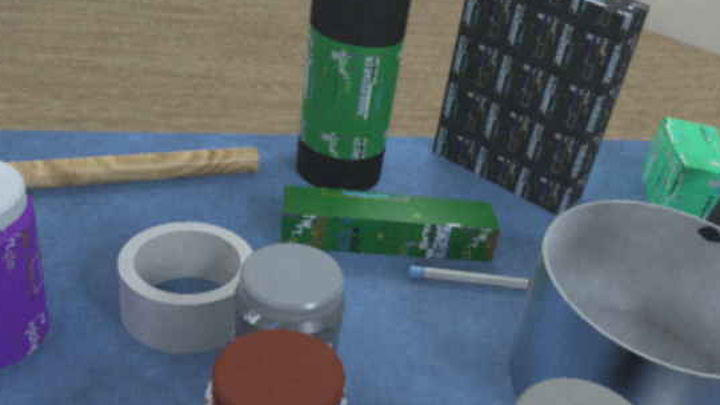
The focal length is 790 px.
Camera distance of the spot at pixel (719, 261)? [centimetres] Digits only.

62.3

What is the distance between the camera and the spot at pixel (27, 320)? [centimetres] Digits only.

54.9

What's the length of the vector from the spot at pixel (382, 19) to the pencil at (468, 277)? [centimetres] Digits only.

23.8

